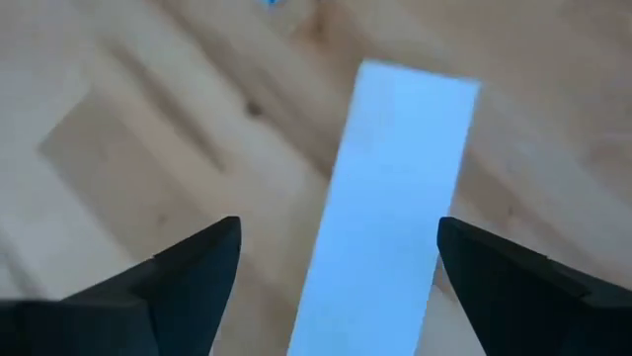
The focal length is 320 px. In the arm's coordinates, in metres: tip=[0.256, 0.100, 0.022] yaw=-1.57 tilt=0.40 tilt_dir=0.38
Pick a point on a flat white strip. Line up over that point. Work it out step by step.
Flat white strip: pixel (395, 199)
Spot straight below the gripper: (348, 222)
Error right in the image ~ 0.021 m
Error up in the image ~ 0.010 m
Image right, in the arm's axes = (cos(yaw), sin(yaw)) = (cos(-1.57), sin(-1.57)) = (0.001, -1.000)
Image up, in the arm's axes = (-sin(yaw), cos(yaw)) = (1.000, 0.001)
Move = error right * image right + error up * image up = 0.021 * (0.001, -1.000) + 0.010 * (1.000, 0.001) = (0.010, -0.021) m
Target = tip + move = (0.256, 0.100) + (0.010, -0.021) = (0.266, 0.079) m
Distance to move = sqrt(0.010**2 + (-0.021)**2) = 0.023 m
Lined up already (within 0.02 m)? 0.023 >= 0.02, so no
